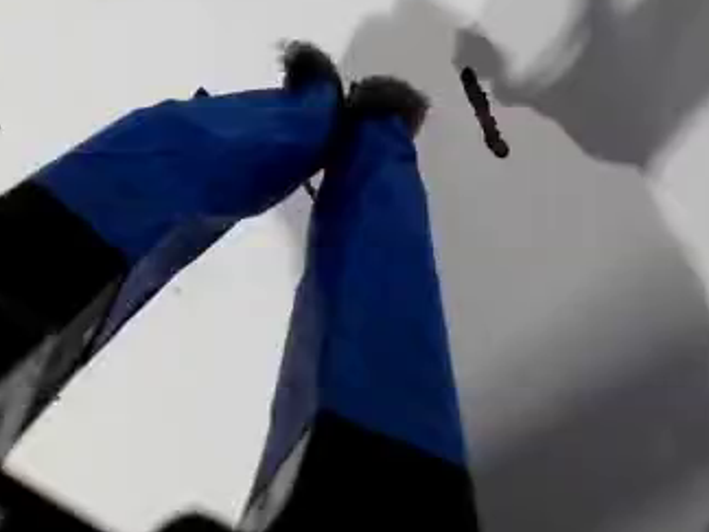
Q: Which is farther out, the spot at [696, 97] or the spot at [486, 395]?
A: spot at [486, 395]
Q: Guess how far the spot at [567, 340] is from the lens. (Unit: cm) Just the number.
A: 17.3
Q: How far is the spot at [552, 128] from me, looking through this camera (cm)? Just the number.
A: 16.6
Q: Would you say the spot at [707, 353] is behind the spot at [303, 1], depth-wise, from the camera's view? True or false?
A: False.
Q: What is the depth value of the spot at [351, 27] (cm)? Just the number.
A: 18.1
